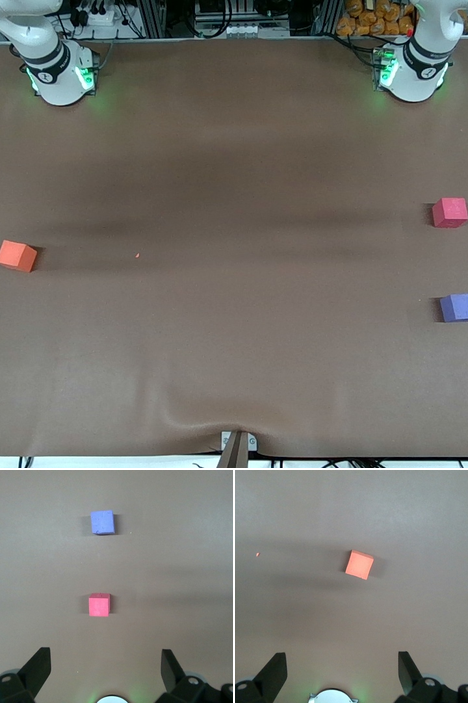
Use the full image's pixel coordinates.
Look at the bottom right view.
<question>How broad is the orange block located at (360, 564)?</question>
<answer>2.5 inches</answer>
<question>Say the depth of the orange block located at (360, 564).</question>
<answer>20.3 inches</answer>
